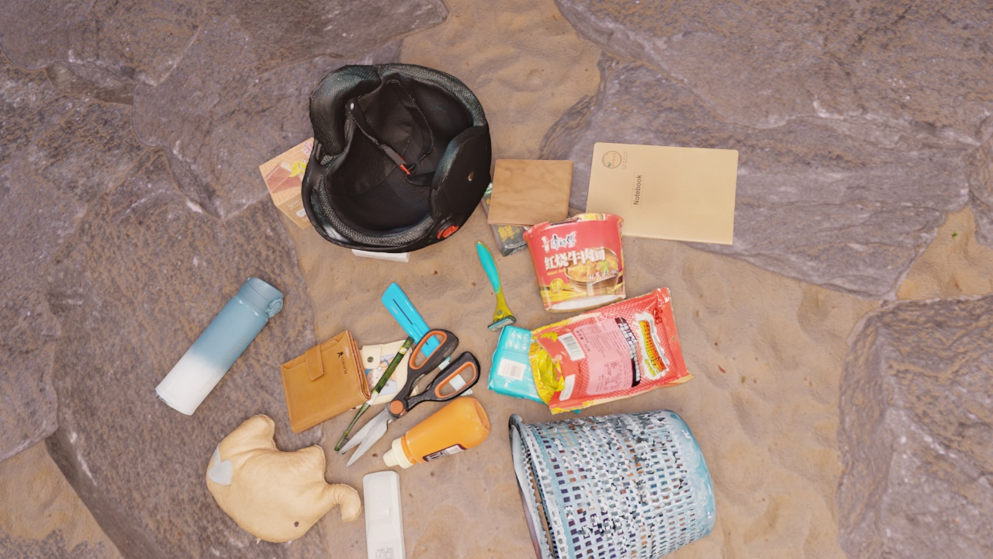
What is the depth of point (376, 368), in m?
0.999
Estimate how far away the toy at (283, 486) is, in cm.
95.2
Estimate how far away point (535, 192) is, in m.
0.996
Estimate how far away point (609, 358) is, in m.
0.873
